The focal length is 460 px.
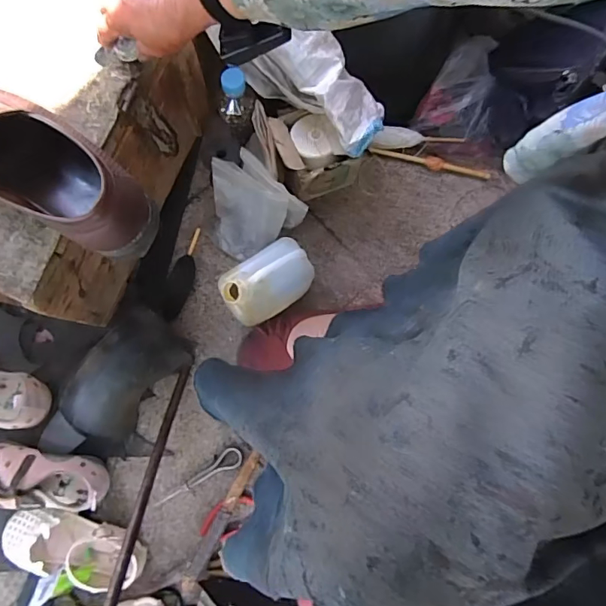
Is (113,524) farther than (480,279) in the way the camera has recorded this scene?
Yes

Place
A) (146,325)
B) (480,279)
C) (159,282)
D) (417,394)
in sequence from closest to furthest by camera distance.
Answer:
1. (417,394)
2. (480,279)
3. (146,325)
4. (159,282)

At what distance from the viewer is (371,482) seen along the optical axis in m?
0.256

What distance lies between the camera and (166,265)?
681 mm

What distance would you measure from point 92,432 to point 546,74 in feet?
2.493

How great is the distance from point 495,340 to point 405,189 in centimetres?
49.4

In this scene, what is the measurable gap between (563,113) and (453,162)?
29.7 cm

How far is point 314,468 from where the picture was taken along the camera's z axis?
0.274 metres

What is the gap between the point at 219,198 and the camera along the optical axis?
65.2 centimetres

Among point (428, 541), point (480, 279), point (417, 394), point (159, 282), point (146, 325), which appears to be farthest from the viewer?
point (159, 282)

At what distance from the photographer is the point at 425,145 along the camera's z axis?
0.720m

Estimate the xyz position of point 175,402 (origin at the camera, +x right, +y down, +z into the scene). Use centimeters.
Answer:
(-17.7, 13.2, 63.3)

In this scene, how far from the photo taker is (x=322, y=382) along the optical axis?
1.173 ft

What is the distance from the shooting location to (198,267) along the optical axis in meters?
0.694

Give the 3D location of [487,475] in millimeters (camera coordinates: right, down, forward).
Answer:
(91, 84, 251)

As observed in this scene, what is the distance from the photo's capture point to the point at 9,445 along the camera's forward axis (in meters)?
0.583

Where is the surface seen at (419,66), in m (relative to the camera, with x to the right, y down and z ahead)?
(0.175, -0.366, 0.692)

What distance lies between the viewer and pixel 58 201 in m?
0.424

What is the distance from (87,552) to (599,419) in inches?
24.01

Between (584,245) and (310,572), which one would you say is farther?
(584,245)

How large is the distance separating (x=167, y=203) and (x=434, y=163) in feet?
1.379

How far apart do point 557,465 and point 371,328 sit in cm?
23.6

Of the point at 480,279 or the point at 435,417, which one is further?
the point at 480,279
